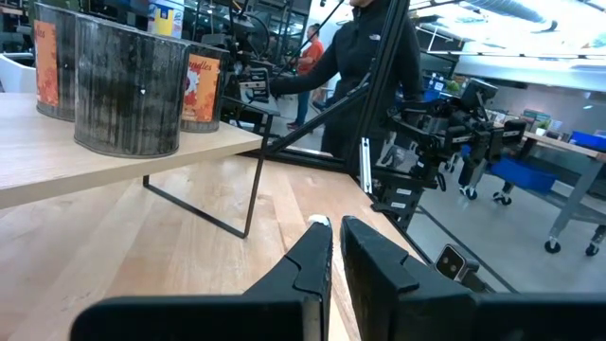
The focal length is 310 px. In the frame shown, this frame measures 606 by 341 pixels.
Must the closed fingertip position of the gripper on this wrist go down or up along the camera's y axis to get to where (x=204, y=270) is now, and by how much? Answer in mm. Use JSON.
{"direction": "down", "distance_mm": 90}

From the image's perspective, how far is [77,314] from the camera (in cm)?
25.4

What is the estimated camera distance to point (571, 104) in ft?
11.458

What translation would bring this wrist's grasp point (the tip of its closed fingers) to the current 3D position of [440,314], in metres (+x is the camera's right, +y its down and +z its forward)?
(0.009, 0.001, -0.067)

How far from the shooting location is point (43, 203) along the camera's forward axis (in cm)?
38.5

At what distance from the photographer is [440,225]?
2715 mm

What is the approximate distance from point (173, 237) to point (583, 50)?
16.140 feet

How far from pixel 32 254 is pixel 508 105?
4.852m

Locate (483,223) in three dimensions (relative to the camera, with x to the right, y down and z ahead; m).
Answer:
(1.800, 0.500, 3.077)

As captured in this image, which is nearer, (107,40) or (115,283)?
(107,40)

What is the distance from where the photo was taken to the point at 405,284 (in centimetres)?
6.0

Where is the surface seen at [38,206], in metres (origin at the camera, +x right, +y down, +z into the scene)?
(-0.334, 0.041, 0.379)

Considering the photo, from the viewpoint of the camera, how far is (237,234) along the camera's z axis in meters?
0.427

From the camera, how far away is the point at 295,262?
0.070m

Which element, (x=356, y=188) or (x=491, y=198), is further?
(x=491, y=198)

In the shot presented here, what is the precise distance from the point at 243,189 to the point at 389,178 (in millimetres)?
451

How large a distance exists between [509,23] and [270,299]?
203.30 inches

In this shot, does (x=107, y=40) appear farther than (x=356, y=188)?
No

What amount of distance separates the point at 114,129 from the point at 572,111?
4.630 metres

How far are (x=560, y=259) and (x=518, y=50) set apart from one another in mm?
2736

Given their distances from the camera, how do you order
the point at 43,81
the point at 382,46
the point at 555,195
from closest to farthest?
the point at 43,81 → the point at 382,46 → the point at 555,195

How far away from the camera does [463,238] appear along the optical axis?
8.591ft

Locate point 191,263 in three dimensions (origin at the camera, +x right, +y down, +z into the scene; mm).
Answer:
(-130, 103, 349)

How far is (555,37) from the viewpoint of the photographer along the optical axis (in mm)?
3707

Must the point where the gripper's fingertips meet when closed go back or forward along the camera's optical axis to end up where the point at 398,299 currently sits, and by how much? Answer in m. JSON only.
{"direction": "back", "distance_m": 0.052}

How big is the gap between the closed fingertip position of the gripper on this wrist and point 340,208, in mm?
499

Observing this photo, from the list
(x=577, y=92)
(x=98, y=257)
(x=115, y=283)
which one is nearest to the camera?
(x=115, y=283)
